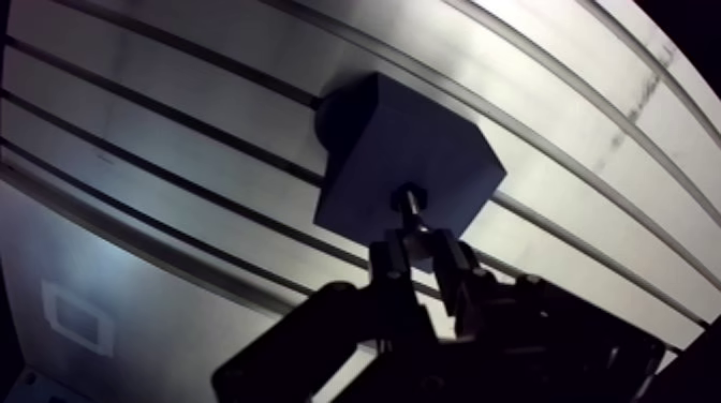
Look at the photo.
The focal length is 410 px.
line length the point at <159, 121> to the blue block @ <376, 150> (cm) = 17
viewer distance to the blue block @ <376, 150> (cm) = 19
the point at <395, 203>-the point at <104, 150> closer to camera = point at <395, 203>
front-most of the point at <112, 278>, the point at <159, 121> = point at <159, 121>
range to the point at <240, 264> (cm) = 34
